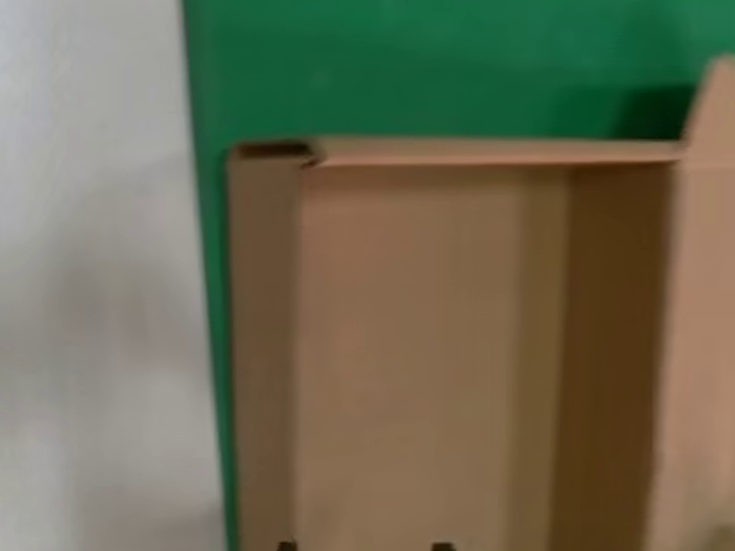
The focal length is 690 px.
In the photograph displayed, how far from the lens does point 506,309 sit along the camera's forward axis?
0.312m

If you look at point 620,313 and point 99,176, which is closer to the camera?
point 99,176

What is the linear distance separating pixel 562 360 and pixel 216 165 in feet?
0.639

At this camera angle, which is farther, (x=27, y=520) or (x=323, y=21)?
(x=323, y=21)

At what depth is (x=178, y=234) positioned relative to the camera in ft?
0.748

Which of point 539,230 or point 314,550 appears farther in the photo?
point 539,230

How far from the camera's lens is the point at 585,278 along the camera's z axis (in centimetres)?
32.3

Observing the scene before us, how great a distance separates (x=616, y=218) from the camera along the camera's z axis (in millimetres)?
308

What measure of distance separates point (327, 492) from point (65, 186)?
0.151m

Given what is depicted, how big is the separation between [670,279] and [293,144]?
6.66 inches

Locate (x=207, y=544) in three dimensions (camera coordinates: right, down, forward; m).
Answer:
(-0.060, 0.101, 0.248)

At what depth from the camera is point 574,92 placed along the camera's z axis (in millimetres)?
321

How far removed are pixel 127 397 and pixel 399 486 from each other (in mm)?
125

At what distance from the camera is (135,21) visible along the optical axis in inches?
8.34

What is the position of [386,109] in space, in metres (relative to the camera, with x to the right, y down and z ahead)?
(0.007, -0.063, 0.266)

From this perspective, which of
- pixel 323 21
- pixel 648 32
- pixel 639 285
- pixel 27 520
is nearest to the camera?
pixel 27 520

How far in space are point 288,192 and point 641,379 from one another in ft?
0.581

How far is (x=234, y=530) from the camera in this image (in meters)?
0.253

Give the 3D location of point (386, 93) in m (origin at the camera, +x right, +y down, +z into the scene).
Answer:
(0.007, -0.068, 0.265)

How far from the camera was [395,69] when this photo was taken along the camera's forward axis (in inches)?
10.50

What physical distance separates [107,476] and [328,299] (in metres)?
0.101

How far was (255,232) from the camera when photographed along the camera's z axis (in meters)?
0.239

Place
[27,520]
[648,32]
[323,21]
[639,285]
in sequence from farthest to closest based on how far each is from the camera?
[648,32] > [639,285] > [323,21] > [27,520]
